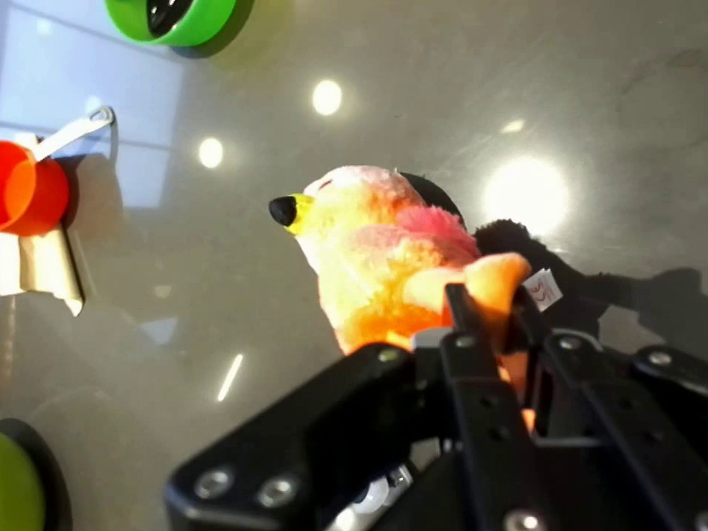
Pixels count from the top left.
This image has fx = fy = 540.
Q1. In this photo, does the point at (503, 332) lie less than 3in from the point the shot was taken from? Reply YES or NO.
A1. NO

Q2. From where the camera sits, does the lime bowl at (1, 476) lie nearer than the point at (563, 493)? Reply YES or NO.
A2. NO

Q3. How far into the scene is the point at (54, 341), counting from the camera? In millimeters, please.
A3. 603mm

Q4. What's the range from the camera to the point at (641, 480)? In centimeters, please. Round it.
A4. 8cm

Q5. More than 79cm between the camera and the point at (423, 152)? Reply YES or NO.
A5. NO

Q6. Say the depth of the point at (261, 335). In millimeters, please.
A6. 446mm

